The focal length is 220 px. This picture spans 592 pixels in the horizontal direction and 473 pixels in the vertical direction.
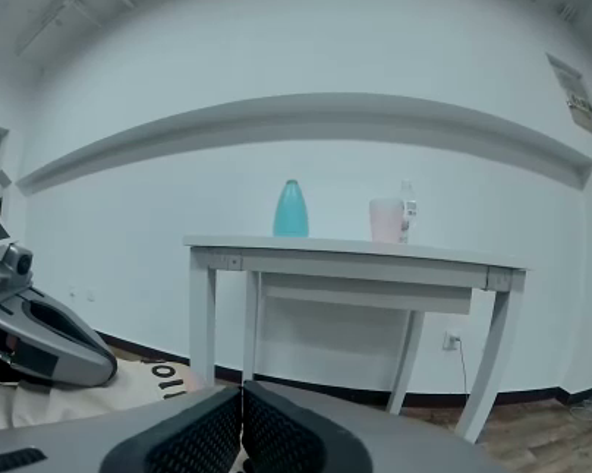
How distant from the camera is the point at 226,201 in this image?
1.15 m

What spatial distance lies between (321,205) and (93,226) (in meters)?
1.63

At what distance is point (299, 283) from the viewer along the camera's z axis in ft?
1.67

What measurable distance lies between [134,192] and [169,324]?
3.010ft

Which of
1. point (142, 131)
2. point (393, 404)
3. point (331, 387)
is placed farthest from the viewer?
point (142, 131)

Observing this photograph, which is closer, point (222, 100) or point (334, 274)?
point (334, 274)

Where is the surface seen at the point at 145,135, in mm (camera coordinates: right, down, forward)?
(-935, -713, 1200)

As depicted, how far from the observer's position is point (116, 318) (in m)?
1.15

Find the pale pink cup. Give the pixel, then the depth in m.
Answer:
[386, 218], 0.501 m

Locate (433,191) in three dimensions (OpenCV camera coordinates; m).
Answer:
(0.677, -0.234, 1.071)

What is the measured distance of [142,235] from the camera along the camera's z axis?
3.884 ft

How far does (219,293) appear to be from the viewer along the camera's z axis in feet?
3.65

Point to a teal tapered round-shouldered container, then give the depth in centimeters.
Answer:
(289, 210), 50.0 centimeters

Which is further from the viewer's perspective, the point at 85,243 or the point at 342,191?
the point at 85,243

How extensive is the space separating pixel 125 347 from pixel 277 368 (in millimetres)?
1111

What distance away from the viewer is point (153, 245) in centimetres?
117.2

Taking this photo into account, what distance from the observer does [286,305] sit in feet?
3.52

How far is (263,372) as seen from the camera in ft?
3.43

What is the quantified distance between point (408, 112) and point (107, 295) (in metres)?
2.17

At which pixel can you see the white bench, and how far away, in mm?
[361,254], 463 mm
